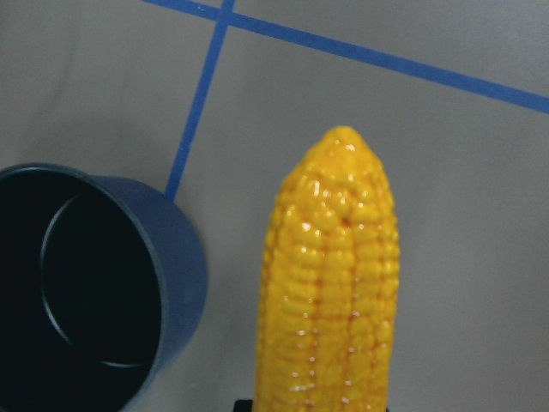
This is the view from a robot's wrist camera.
**Question:** What depth would a depth sensor at the camera report for the point at (317, 311), in cm? Say it as you would aloud.
**Answer:** twelve centimetres

**Question:** Is the separation between the point at (422, 180) and the camera under 40 centimetres? True or false?
**Answer:** true

**Question:** What's the depth to the point at (184, 86), in cm? Say it as you would aloud.
**Answer:** thirty-two centimetres

**Question:** Distance from the point at (414, 374) to the point at (184, 86), in cm? Say it as you would aloud.
**Answer:** twenty-nine centimetres

**Question:** camera to the point at (141, 322) distance pls
[cm] Say it as you would aloud.
**Answer:** thirty-three centimetres

